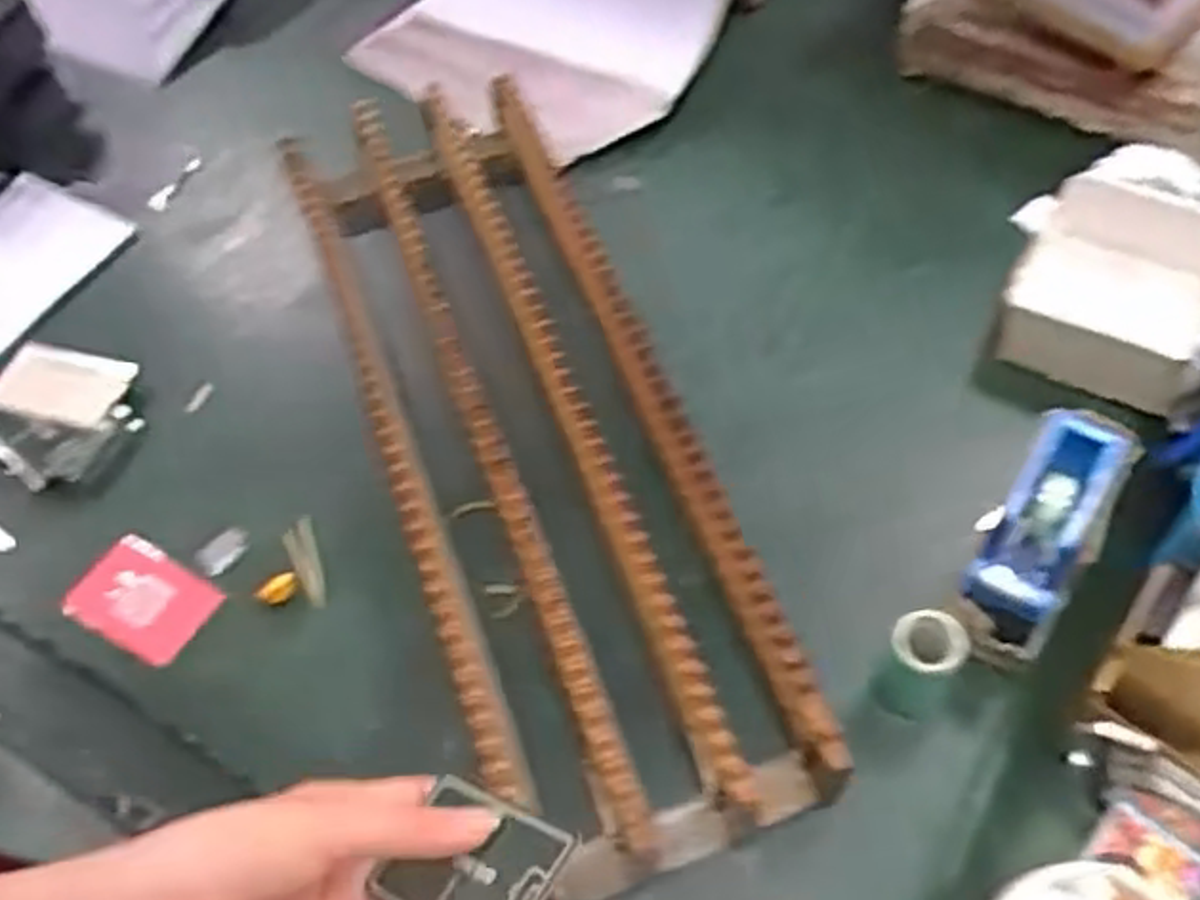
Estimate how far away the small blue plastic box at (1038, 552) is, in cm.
66.2
